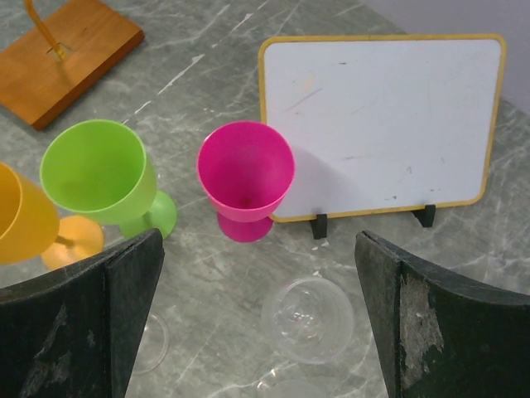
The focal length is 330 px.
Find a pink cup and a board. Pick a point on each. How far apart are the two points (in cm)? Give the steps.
Pink cup: at (245, 159), depth: about 33.4 cm
Board: at (385, 118), depth: about 38.8 cm
Offset across the image: about 17.2 cm
Depth offset = 38.8 - 33.4 = 5.4 cm
Straight-line distance = sqrt(offset across the image^2 + depth offset^2) = sqrt(17.2^2 + 5.4^2) = 18.0 cm
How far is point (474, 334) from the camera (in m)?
0.066
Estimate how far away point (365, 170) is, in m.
0.403
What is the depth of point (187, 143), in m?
0.457
